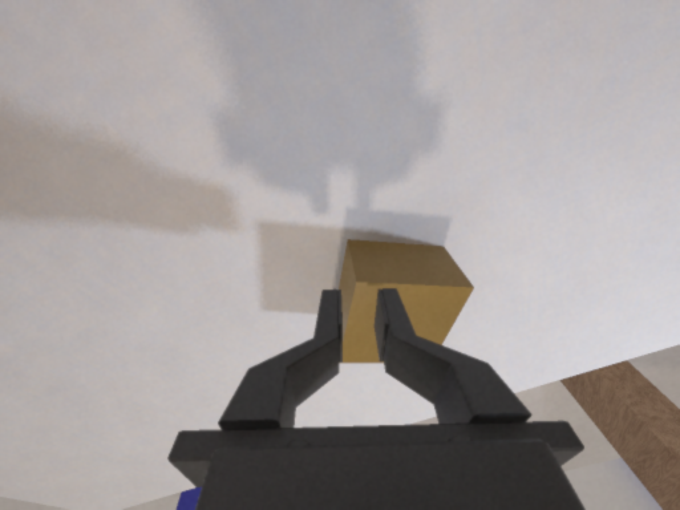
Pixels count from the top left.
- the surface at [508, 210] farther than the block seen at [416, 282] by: 22 millimeters.
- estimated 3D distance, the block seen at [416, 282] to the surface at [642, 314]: 225 millimeters.
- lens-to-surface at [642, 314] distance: 209 millimeters.
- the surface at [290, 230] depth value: 139 millimeters.
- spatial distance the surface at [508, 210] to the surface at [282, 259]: 127 millimeters.
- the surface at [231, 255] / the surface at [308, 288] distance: 49 millimeters.
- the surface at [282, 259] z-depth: 149 millimeters.
